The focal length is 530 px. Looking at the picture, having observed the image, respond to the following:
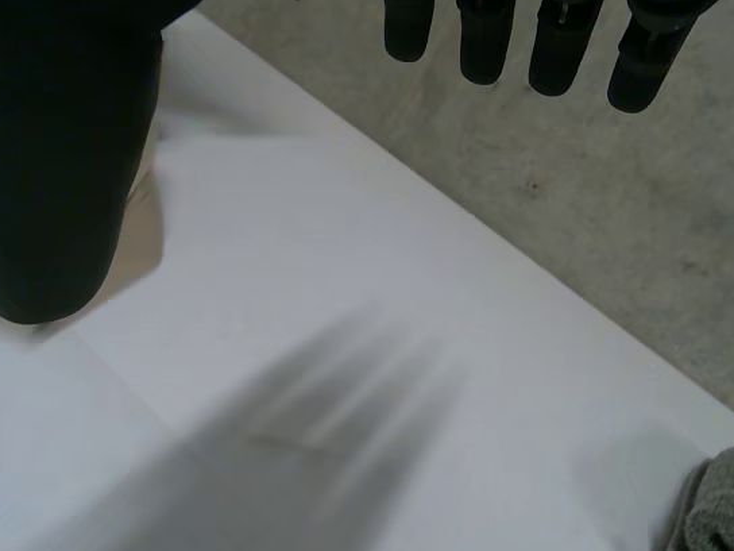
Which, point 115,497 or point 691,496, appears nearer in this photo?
point 115,497

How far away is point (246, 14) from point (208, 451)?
733mm

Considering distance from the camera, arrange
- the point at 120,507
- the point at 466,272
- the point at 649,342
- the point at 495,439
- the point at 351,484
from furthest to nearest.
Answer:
1. the point at 649,342
2. the point at 466,272
3. the point at 495,439
4. the point at 351,484
5. the point at 120,507

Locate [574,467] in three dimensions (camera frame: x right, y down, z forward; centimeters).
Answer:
(14.1, 13.1, 35.6)

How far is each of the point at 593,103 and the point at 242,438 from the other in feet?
1.827

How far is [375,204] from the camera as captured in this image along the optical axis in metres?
0.552

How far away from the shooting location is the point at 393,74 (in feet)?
2.333

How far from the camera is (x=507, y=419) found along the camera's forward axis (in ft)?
1.186

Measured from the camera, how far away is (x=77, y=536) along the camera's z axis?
186 millimetres

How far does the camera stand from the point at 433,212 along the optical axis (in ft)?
2.066

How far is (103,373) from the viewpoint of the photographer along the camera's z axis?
0.240m

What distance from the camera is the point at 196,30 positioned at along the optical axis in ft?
2.436

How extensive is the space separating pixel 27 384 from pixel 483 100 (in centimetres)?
59.2

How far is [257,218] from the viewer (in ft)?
1.345

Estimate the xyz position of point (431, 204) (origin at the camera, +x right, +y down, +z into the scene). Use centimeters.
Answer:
(7.9, -8.6, 64.8)

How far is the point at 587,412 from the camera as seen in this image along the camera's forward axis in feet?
1.396

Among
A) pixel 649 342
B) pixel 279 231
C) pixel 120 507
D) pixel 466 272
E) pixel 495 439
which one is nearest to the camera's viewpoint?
pixel 120 507

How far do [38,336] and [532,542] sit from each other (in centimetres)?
26.6

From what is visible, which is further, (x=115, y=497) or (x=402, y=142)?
(x=402, y=142)

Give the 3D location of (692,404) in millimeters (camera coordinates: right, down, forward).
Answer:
(357, 141, 567)

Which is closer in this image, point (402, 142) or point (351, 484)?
point (351, 484)

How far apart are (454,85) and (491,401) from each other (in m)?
0.454

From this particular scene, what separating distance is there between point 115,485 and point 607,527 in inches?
11.13
